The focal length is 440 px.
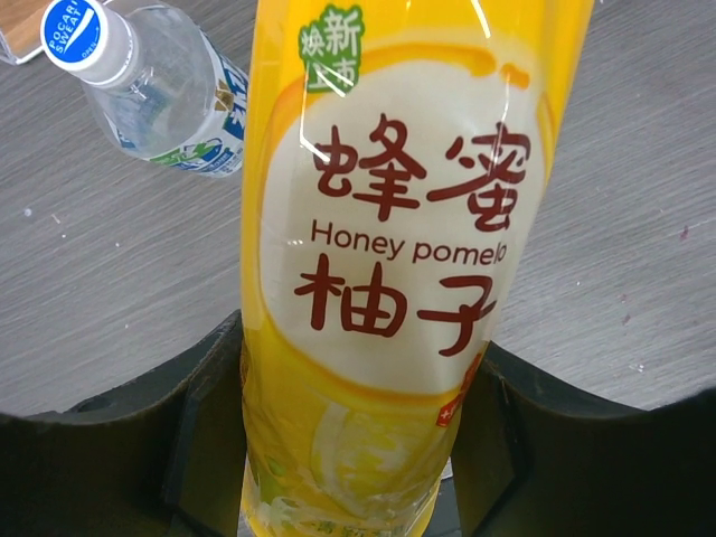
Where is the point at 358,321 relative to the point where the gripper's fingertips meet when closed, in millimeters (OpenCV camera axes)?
(3, -9, -72)

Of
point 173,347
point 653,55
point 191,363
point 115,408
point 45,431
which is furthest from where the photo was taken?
point 173,347

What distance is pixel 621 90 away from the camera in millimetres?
314

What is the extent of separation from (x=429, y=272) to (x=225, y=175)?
238 mm

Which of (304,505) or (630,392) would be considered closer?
(304,505)

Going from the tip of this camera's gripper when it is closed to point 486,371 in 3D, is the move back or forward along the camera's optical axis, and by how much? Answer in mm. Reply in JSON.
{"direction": "back", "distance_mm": 55}

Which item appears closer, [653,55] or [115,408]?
[115,408]

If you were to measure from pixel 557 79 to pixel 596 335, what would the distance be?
309 millimetres

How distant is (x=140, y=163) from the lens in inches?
14.99

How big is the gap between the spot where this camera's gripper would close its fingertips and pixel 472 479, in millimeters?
64

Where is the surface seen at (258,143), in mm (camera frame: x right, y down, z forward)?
(-17, -21, 73)

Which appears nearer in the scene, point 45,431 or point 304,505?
point 45,431

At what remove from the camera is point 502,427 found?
8.1cm

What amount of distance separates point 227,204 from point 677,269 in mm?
349

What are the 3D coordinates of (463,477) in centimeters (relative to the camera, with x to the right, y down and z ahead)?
(2.7, 5.2, 11.1)

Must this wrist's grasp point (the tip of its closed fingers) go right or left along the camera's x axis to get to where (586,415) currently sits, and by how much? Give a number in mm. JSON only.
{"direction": "right", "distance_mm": 36}

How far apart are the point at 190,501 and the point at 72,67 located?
16.8cm

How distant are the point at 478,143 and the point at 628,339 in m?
0.323

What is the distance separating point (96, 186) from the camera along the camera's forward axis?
38.9 cm

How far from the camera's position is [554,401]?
75 millimetres

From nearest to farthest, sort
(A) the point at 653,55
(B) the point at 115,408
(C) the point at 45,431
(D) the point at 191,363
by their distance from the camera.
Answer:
1. (C) the point at 45,431
2. (B) the point at 115,408
3. (D) the point at 191,363
4. (A) the point at 653,55

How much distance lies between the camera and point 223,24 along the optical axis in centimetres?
36.1

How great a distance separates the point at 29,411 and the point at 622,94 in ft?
1.891

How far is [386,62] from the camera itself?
61mm

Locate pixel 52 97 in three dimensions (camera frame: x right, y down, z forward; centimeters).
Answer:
(-27.7, -15.6, 39.2)

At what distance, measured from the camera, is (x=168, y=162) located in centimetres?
23.3

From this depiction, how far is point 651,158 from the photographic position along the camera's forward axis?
0.313 meters
